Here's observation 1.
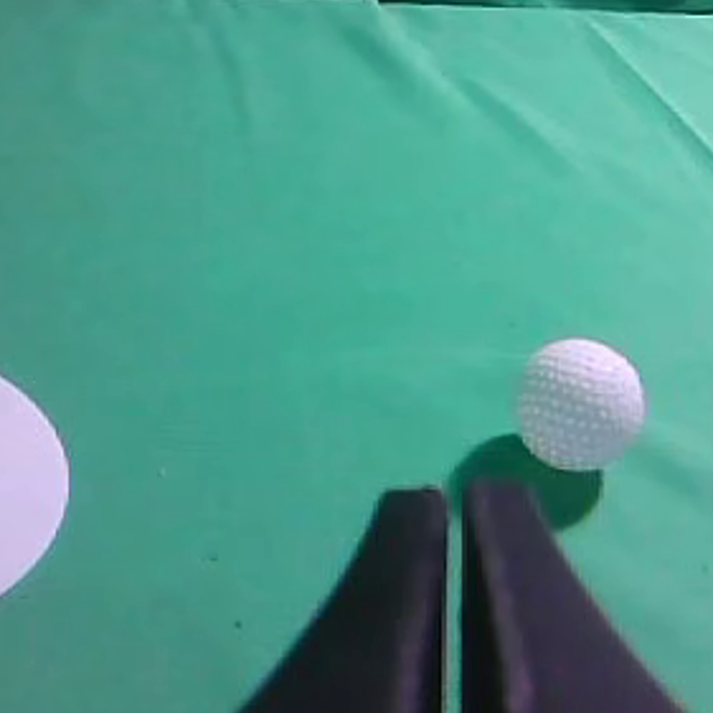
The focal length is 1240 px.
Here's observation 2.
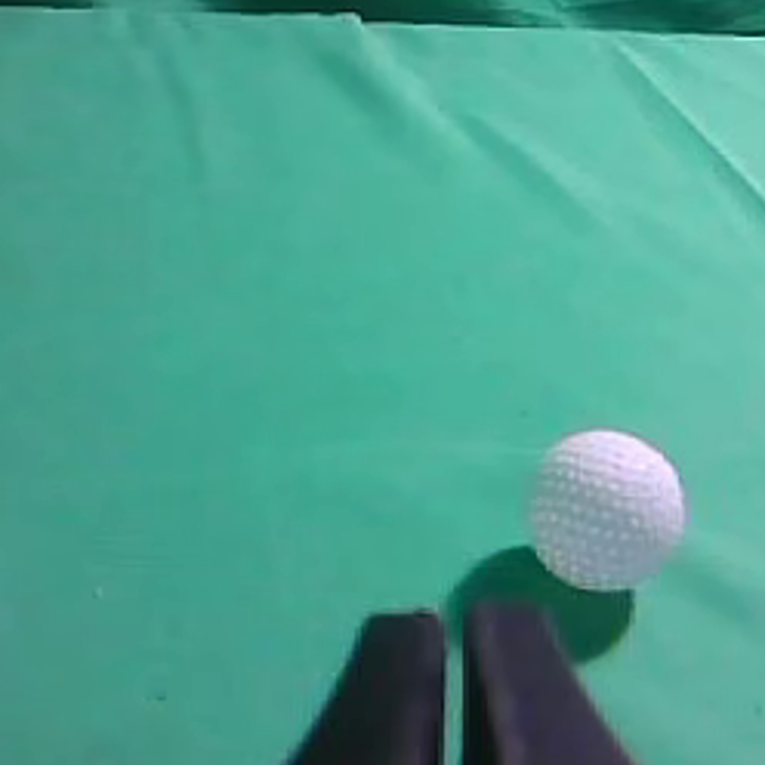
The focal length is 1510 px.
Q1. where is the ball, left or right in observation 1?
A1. right

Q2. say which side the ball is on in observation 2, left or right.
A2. right

